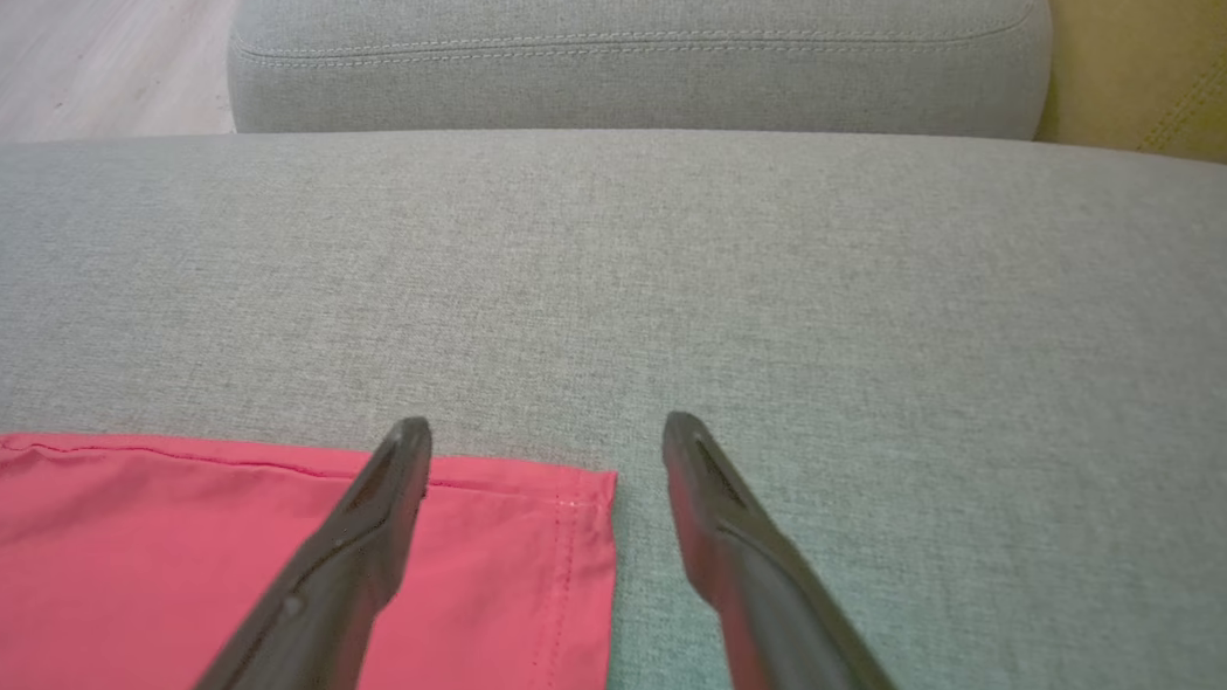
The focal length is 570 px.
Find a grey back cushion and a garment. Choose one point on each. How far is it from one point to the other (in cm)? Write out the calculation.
Grey back cushion: pixel (631, 25), depth ~ 32.9 cm
Garment: pixel (138, 586), depth ~ 16.1 cm
Offset across the image ~ 31.5 cm
Depth offset = 32.9 - 16.1 = 16.8 cm
Total distance = sqrt(offset across the image**2 + depth offset**2) = sqrt(31.5**2 + 16.8**2) = 35.7 cm
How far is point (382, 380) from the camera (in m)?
0.187
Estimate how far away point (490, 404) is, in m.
0.179
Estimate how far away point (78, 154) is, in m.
0.293
